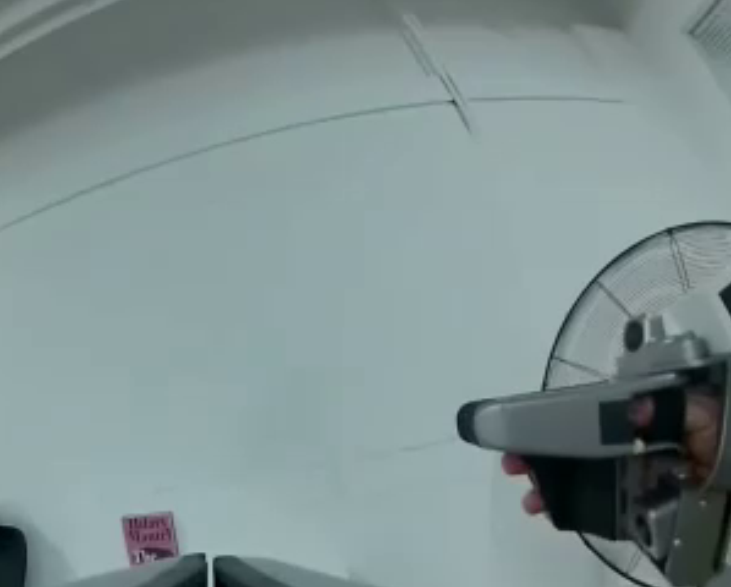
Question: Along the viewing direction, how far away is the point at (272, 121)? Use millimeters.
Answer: It's about 1222 mm away.

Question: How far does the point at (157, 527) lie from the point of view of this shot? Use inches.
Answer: About 31.4 in.

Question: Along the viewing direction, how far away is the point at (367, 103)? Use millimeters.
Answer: Around 1292 mm.

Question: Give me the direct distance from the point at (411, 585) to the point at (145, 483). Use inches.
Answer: 33.4 in

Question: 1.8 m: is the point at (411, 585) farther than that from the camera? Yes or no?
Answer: no

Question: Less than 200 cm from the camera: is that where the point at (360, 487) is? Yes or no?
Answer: yes

